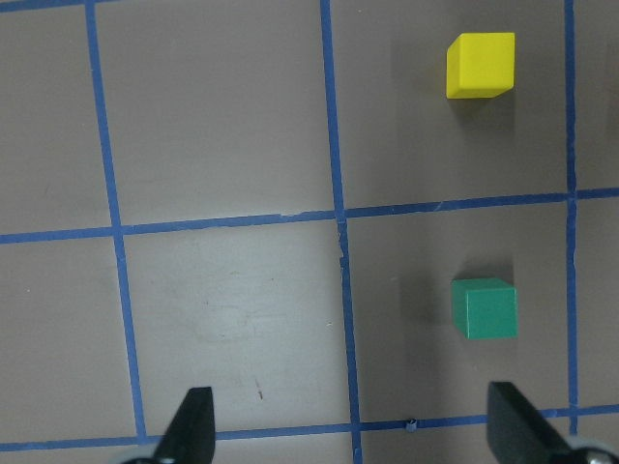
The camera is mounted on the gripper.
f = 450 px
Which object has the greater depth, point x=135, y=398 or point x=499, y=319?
point x=135, y=398
